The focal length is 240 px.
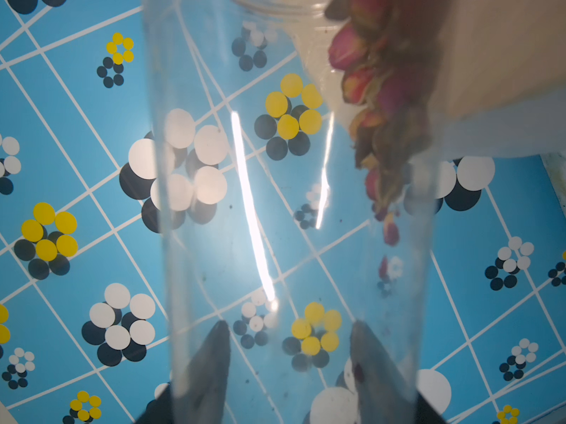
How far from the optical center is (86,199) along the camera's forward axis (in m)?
0.36

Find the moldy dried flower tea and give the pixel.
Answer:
(386, 92)

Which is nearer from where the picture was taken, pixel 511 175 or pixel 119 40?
pixel 119 40

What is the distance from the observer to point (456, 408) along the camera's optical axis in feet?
1.36

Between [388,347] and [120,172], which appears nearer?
[120,172]

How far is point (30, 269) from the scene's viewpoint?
388 mm

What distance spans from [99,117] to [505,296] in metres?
0.67

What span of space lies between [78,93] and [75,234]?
19.6cm

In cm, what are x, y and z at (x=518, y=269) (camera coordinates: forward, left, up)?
(36.9, -36.6, -8.3)

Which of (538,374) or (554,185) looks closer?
(554,185)

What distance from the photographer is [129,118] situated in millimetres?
336

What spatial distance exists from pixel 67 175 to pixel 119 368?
308 mm

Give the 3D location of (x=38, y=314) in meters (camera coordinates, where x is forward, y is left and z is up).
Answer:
(0.404, 0.401, -0.157)

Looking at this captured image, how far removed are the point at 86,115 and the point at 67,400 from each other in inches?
17.90

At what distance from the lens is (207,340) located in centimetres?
9.2

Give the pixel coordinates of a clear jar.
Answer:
(284, 219)

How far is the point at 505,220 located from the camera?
0.36 meters

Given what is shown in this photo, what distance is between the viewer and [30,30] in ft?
1.03

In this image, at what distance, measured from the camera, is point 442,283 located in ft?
1.24
